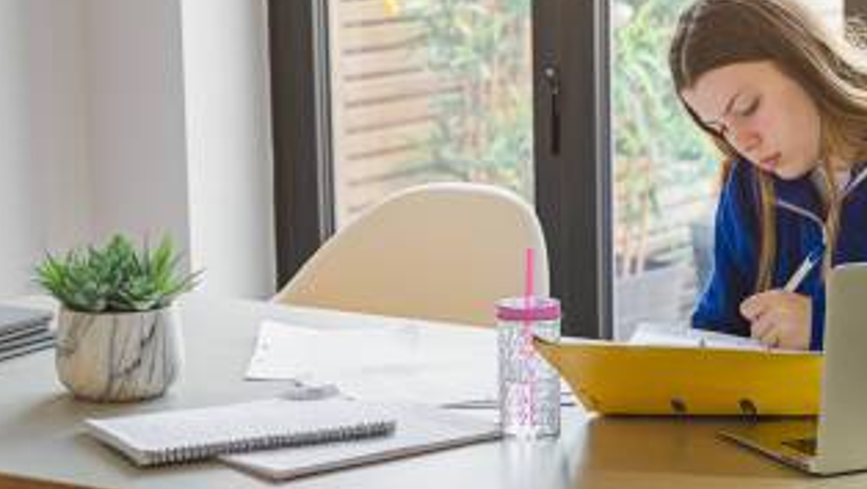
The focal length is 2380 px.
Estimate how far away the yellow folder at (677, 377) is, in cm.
255.3
